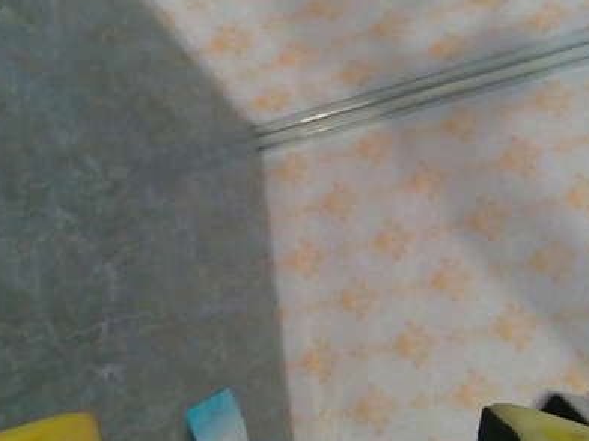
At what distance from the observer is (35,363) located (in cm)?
33.3

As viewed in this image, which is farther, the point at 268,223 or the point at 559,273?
the point at 268,223

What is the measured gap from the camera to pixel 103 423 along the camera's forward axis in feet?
1.24

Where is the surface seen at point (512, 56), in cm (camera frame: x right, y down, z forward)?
(29.4, -22.1, 79.7)

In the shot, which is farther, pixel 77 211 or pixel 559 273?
pixel 559 273

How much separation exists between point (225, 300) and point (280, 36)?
1.078 feet

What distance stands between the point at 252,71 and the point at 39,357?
20.58 inches

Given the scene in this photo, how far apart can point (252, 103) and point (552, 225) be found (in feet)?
1.41

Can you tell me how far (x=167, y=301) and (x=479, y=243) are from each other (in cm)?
43.8

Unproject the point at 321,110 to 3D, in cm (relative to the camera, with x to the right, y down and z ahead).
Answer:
(3.9, -16.1, 86.6)

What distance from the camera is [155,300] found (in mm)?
478

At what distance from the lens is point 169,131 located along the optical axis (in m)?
0.57

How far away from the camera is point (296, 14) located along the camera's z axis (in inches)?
27.11

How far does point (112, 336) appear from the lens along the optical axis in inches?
16.12

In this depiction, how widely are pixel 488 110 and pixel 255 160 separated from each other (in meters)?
0.33

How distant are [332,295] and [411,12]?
0.38 meters

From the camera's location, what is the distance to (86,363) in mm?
376

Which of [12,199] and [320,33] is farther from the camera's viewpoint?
[320,33]

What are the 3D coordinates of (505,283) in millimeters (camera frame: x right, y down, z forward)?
(262, 79, 739)

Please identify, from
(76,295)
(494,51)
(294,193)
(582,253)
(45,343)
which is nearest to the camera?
(45,343)

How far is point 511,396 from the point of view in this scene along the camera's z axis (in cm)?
70.7

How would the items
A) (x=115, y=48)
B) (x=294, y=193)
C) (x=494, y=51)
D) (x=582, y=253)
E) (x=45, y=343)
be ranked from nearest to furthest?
(x=45, y=343), (x=115, y=48), (x=582, y=253), (x=494, y=51), (x=294, y=193)

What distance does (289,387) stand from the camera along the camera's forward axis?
0.75 meters
